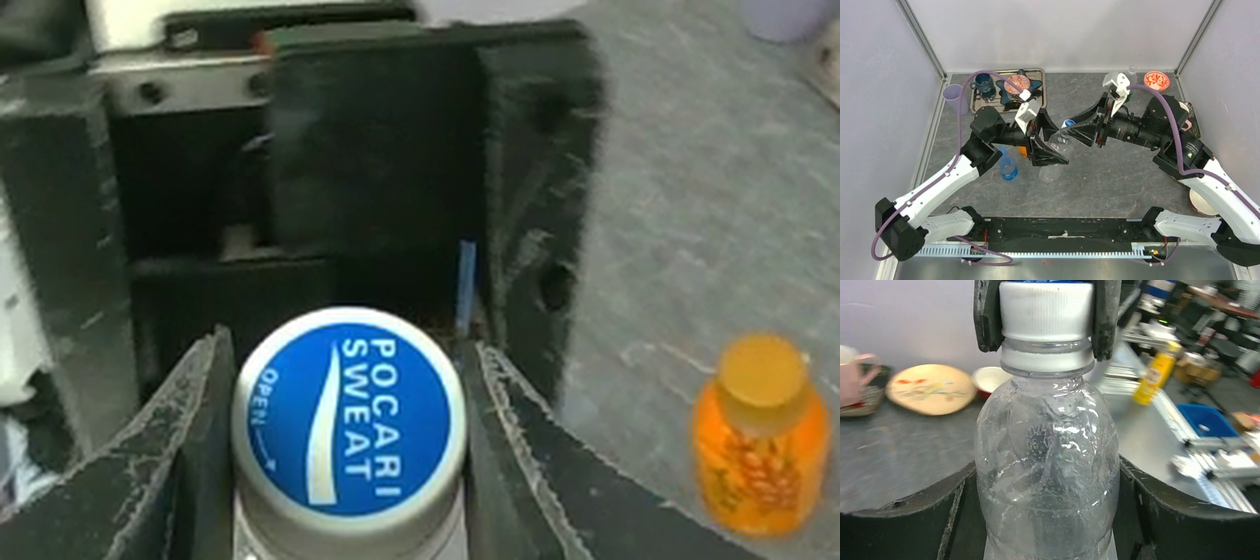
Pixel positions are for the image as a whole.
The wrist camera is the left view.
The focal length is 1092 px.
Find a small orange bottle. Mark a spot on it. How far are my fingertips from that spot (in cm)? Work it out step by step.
Where the fingertips would meet: pixel (356, 371), depth ≈ 14.9 cm
Small orange bottle: pixel (763, 436), depth ≈ 49.4 cm
Ahead = object depth − fingertip depth = 49.4 − 14.9 = 34.5 cm
Right of the fingertips ≈ 18.1 cm
Down from the fingertips ≈ 7.8 cm
Straight-line distance = √(ahead² + right² + down²) = √(34.5² + 18.1² + 7.8²) = 39.7 cm
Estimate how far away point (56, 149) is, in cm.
18.2
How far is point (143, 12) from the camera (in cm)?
19.7
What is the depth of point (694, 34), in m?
0.803
